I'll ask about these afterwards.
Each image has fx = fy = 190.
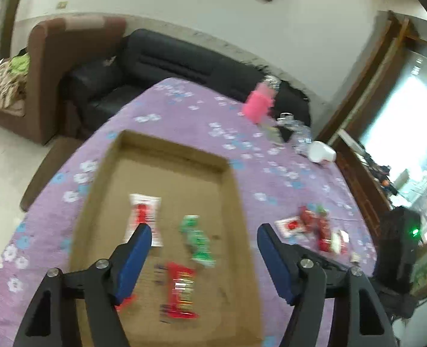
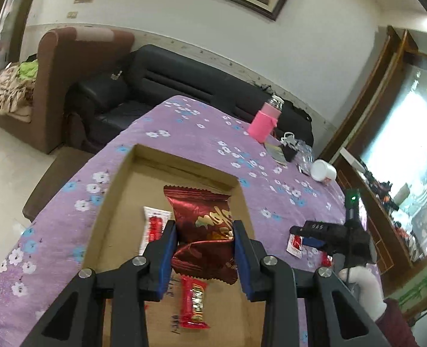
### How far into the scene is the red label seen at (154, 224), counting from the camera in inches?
8.4 in

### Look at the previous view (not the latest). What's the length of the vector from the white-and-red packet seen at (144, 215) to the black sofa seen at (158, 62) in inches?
57.0 in

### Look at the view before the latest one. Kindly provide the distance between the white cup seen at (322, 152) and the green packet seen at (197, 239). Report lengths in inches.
24.3 in

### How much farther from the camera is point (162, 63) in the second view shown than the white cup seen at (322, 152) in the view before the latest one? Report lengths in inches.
26.4 in

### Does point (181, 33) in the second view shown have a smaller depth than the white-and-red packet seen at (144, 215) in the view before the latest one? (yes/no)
No

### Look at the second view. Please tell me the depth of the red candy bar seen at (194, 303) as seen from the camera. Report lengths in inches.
6.4 in

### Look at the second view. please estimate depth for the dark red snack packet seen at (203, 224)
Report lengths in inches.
4.1 in

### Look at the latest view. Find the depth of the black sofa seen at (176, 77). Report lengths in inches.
53.3 in

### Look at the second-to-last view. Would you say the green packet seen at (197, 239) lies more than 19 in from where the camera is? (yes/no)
No

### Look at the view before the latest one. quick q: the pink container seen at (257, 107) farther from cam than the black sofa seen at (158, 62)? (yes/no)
No

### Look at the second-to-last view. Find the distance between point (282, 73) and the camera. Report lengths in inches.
59.5 in

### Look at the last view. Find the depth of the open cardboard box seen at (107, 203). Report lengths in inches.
7.6 in

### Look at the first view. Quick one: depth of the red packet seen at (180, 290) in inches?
6.6 in

